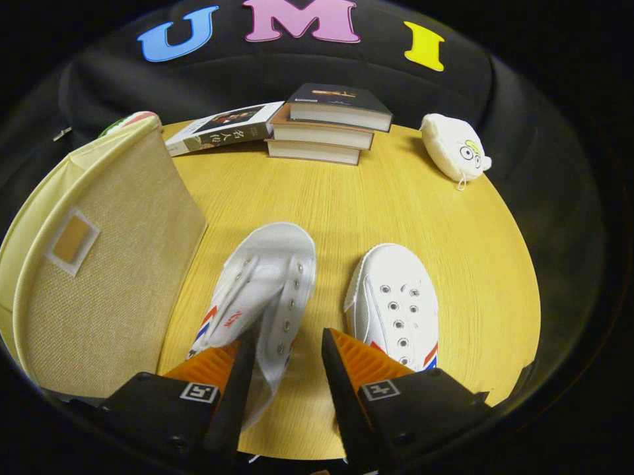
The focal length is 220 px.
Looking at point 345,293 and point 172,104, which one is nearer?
point 345,293

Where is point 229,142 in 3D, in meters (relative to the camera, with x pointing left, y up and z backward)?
(0.158, 0.208, -0.348)

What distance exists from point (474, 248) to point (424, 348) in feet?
0.722

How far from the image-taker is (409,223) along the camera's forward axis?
289 millimetres

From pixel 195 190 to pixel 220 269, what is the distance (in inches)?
7.14

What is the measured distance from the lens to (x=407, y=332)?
0.145 meters

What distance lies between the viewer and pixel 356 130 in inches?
11.86

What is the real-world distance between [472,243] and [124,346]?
0.445m

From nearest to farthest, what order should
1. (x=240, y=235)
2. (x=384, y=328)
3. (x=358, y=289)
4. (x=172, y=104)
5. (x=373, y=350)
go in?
(x=373, y=350) < (x=384, y=328) < (x=358, y=289) < (x=240, y=235) < (x=172, y=104)

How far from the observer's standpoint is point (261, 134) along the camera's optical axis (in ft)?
1.085

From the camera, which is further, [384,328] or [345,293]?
[345,293]

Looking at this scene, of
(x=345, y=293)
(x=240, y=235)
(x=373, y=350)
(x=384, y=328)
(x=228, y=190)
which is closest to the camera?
(x=373, y=350)

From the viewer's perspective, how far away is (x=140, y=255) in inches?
5.37

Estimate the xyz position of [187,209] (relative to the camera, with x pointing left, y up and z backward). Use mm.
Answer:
(143, 38, -208)

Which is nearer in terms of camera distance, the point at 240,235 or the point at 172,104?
the point at 240,235

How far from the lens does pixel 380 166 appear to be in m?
0.372

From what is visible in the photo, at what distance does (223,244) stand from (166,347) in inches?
6.41

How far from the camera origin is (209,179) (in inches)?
13.04

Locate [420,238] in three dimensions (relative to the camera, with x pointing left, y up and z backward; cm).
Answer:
(-14.2, 0.0, -27.4)

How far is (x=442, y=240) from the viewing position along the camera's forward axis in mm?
274

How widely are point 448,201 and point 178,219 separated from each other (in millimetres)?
405

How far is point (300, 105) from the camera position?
11.16 inches

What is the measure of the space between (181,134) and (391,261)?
510 millimetres
